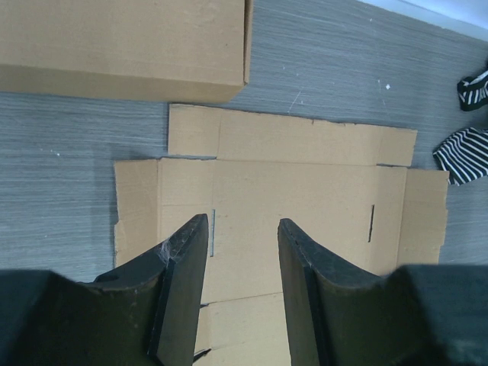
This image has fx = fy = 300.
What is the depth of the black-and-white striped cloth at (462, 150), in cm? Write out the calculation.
Actual span: about 8.6 cm
Endpoints: (456, 132), (474, 179)
Span in the image = sqrt((474 - 456)^2 + (179 - 132)^2) = 50 px
Distance = focal length * actual span / span in the image = 300 * 8.6 / 50 = 51.6 cm
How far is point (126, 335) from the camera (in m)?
0.06
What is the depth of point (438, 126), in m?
0.49
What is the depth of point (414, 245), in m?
0.51
